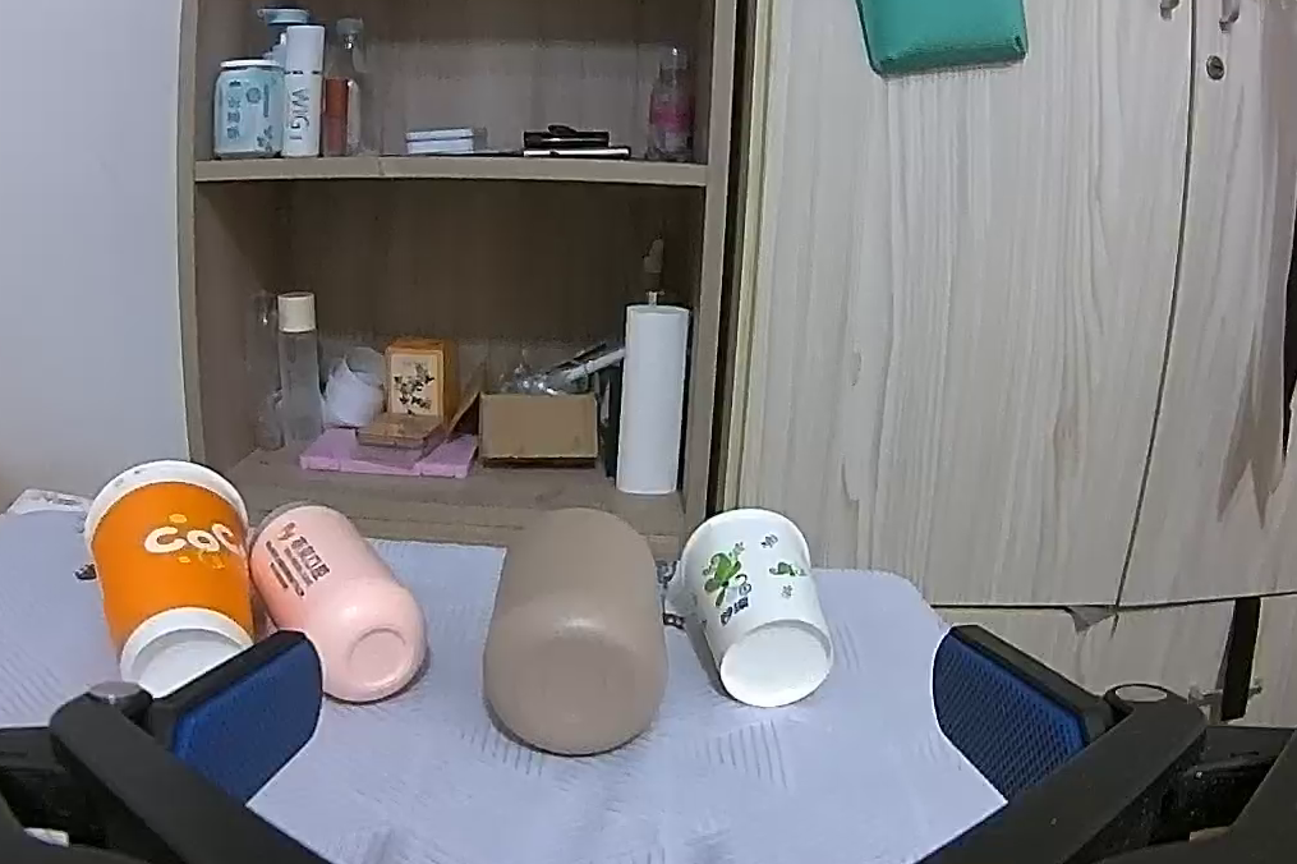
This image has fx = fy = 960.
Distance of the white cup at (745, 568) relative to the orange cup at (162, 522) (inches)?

roughly 10.9 inches

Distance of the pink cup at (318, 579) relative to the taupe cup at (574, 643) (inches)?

roughly 4.9 inches

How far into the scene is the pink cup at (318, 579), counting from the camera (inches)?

16.0 inches or so.

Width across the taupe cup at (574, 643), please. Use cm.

It measures about 6.9 centimetres.

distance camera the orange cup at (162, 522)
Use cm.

The depth is 41.0 centimetres.

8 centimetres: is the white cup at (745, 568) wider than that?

no

